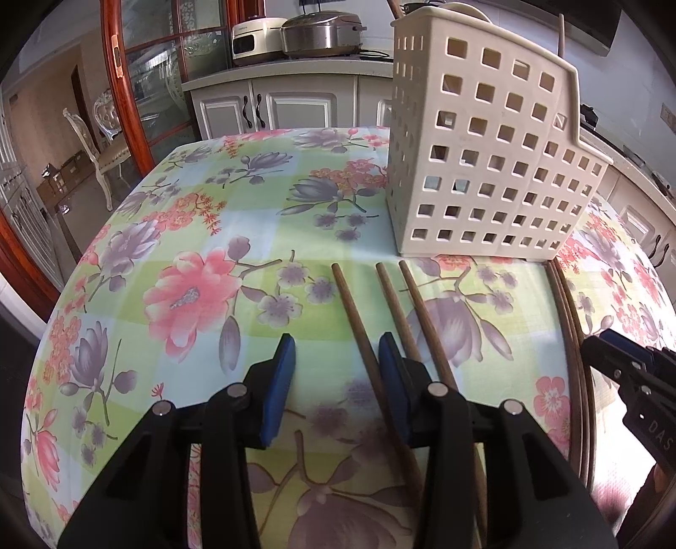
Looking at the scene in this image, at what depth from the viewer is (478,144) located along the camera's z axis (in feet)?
0.334

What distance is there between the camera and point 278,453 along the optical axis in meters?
0.097

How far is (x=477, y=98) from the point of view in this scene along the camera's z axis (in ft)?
0.275

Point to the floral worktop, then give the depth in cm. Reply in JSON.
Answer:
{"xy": [190, 262], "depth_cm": 17.2}

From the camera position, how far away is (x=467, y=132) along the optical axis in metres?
0.098

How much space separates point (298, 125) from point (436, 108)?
0.776m

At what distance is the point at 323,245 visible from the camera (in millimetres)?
179

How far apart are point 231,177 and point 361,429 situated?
26.2 centimetres

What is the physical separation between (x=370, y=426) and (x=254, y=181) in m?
0.236

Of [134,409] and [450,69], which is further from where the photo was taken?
[134,409]

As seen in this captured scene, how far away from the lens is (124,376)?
114mm

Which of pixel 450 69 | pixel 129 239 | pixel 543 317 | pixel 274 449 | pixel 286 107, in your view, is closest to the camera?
pixel 450 69

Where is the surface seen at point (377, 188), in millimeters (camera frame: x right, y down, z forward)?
(37, -82, 227)

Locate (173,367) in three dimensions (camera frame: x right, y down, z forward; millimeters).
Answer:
(-93, 51, 122)

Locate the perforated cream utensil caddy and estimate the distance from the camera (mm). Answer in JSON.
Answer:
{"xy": [482, 169], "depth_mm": 113}

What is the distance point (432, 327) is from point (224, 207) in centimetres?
19.6

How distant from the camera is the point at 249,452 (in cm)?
9.7

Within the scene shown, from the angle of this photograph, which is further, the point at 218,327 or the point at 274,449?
the point at 218,327

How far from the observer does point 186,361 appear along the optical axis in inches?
4.91
